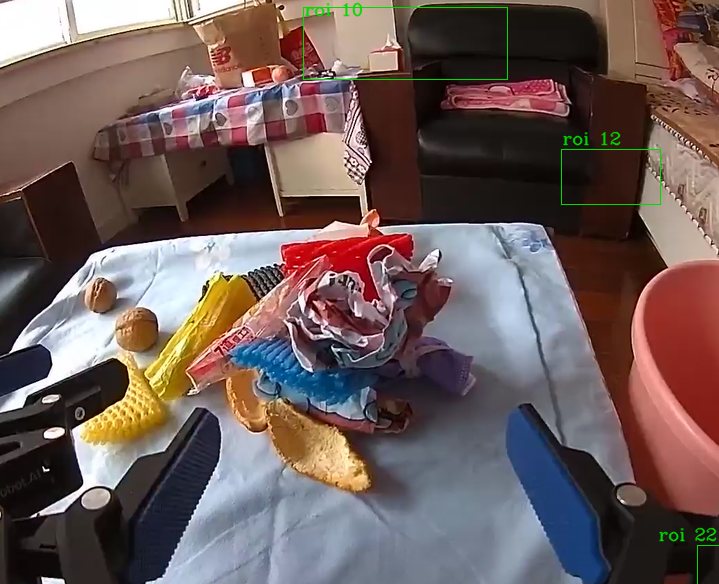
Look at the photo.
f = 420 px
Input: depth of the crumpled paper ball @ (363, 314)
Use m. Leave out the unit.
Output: 0.18
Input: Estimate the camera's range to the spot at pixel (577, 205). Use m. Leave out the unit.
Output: 1.21
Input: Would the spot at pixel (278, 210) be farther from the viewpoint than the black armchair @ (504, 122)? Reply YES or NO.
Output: YES
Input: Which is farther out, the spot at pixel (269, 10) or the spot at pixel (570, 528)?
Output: spot at pixel (269, 10)
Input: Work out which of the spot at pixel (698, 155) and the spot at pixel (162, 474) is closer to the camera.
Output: spot at pixel (162, 474)
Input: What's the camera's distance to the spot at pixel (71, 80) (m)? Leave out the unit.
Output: 1.40
